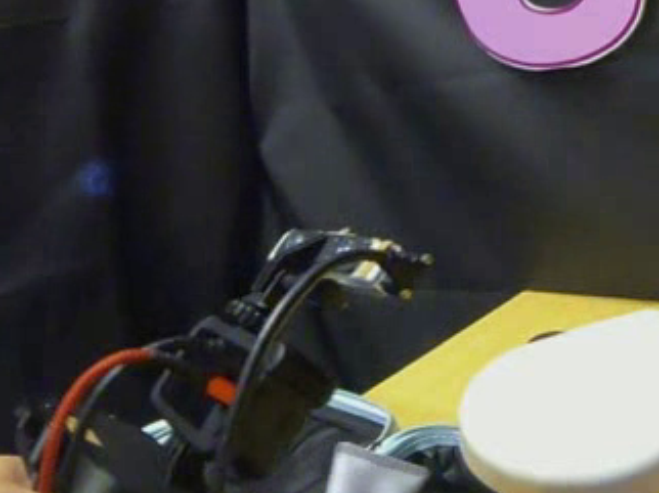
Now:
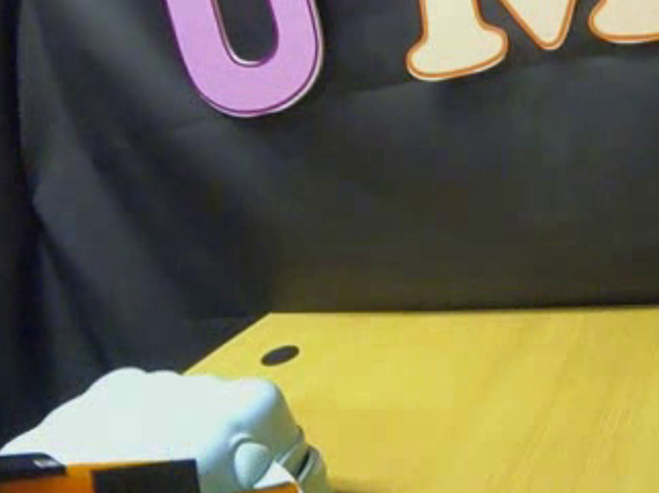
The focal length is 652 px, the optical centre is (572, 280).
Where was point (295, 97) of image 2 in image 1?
[605, 51]
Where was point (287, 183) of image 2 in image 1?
[574, 148]
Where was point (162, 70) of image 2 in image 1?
[430, 14]
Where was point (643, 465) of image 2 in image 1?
out of view
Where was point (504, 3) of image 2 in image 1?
out of view
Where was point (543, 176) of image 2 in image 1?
out of view
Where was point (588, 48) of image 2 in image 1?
out of view
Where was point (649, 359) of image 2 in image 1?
out of view
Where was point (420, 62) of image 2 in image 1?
out of view
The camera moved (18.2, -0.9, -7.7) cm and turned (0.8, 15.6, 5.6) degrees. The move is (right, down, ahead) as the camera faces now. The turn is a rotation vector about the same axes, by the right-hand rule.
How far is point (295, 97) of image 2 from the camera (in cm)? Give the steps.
Same point in image 1: (605, 51)
Lens distortion: too large to triangulate
Depth by eye ≈ 76.4 cm
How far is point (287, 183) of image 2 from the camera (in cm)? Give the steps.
Same point in image 1: (574, 148)
Lens distortion: too large to triangulate
Depth by eye ≈ 82.6 cm
